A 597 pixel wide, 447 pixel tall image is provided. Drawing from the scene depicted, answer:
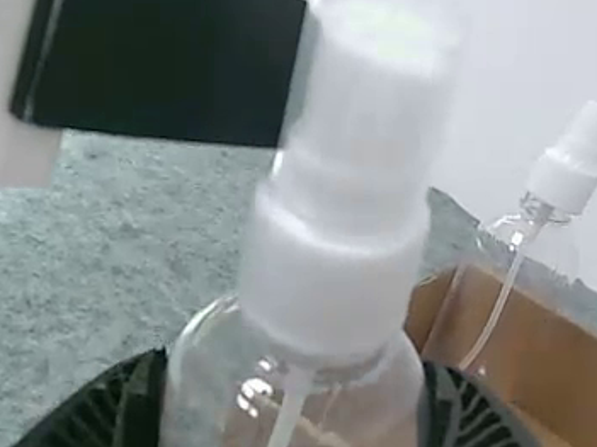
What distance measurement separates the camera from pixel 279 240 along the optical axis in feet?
0.362

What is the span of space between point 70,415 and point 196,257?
0.908 ft

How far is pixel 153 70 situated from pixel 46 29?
1.4 centimetres

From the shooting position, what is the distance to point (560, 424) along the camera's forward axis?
0.342 meters

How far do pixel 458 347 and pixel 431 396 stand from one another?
0.214 meters

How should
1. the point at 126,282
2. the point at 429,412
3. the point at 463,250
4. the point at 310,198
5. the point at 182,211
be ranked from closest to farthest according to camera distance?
1. the point at 310,198
2. the point at 429,412
3. the point at 126,282
4. the point at 182,211
5. the point at 463,250

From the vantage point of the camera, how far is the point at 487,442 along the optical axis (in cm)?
11.2

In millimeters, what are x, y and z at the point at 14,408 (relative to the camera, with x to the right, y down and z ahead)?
(-101, 66, 272)

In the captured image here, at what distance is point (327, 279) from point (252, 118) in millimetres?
26

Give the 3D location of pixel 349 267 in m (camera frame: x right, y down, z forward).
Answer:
(0.007, 0.006, 0.110)

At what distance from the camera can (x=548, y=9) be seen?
47.6 centimetres

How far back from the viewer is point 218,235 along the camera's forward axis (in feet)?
1.362

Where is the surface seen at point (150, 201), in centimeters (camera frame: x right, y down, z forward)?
(-8.3, -1.2, 42.7)

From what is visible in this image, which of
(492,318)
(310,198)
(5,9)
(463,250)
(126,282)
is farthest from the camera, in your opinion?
(463,250)

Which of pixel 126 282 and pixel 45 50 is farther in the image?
pixel 126 282

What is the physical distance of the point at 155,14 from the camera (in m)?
0.086

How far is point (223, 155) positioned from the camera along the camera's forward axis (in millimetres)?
507

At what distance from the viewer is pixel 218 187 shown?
465 millimetres

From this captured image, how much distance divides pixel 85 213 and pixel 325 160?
1.037 ft

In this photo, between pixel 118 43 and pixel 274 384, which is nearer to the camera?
pixel 118 43

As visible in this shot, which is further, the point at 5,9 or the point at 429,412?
the point at 429,412

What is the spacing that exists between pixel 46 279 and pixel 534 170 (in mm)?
212

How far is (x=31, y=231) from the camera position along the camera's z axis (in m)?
0.369
